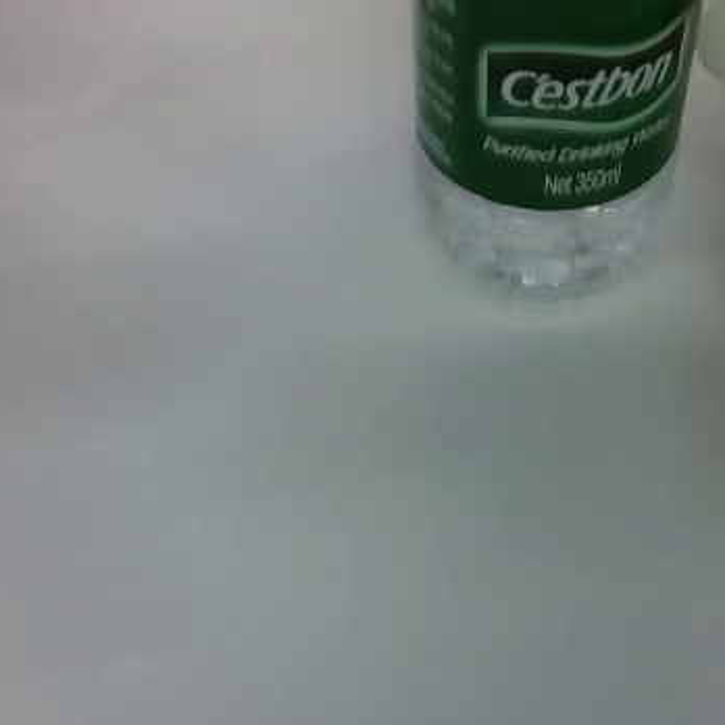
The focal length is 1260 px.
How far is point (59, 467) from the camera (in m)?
0.268
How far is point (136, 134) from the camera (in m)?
0.330
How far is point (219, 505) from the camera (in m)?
0.263
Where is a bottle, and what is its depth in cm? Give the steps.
Location: (548, 98)
Edges: (419, 145), (676, 145)
Span in pixels = 676 - 419 = 257 px
True span ~ 5.6 cm
Distance from the camera = focal length * true span / span in pixels = 1260 * 5.6 / 257 = 27.5 cm
